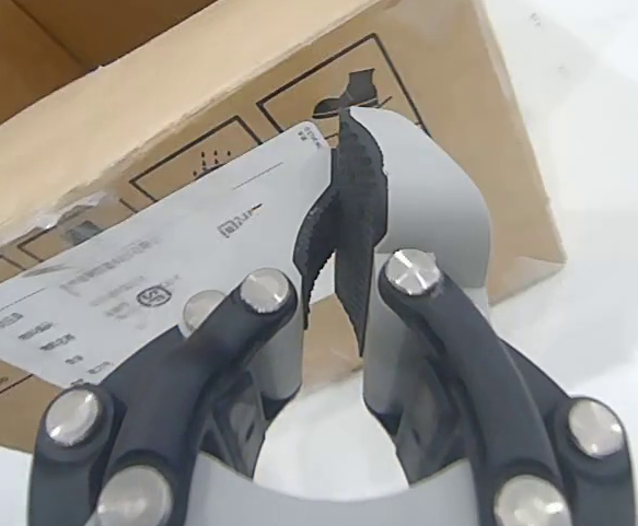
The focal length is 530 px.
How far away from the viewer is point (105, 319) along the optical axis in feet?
0.598

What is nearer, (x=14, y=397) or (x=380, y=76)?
(x=380, y=76)

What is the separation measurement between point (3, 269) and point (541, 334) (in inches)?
7.54

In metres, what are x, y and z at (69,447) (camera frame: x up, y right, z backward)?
(-0.024, -0.033, -0.074)

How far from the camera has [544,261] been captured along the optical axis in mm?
217

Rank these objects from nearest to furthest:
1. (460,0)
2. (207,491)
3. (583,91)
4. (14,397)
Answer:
(207,491), (460,0), (14,397), (583,91)

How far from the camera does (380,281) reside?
0.087 m

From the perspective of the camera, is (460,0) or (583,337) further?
(583,337)

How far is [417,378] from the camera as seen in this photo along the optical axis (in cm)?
8.8

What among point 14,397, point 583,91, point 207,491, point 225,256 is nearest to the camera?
point 207,491

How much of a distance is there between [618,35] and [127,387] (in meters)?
0.291

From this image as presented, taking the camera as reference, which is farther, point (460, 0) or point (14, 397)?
point (14, 397)

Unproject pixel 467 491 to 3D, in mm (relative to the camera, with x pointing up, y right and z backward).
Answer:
(-28, 17, -68)

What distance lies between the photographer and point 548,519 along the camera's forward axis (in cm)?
6.2

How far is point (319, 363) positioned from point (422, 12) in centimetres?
15.7

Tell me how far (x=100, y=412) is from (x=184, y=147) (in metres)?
0.081

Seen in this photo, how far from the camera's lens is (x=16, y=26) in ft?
1.101

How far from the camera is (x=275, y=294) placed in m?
0.087

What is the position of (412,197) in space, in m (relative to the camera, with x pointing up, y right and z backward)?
(0.011, 0.016, -0.095)

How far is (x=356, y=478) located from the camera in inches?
9.03

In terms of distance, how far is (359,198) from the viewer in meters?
0.108

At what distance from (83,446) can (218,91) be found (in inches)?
3.50
